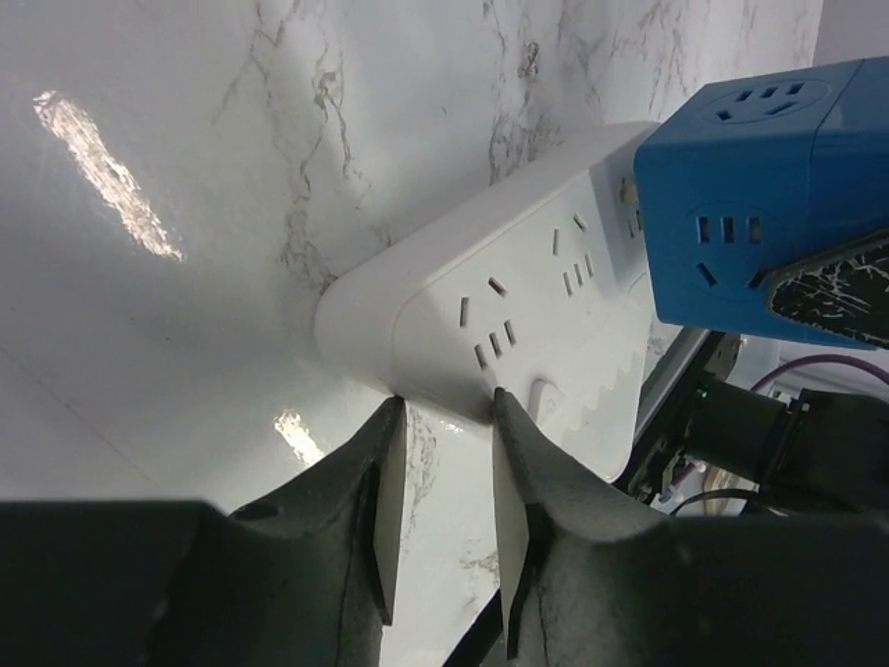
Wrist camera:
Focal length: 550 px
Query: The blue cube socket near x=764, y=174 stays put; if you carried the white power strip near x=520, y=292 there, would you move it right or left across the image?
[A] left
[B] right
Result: [B] right
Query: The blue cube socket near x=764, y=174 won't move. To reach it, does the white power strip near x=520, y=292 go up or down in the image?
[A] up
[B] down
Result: [A] up
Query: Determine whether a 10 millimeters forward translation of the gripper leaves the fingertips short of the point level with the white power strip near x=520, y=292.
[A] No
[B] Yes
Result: [B] Yes
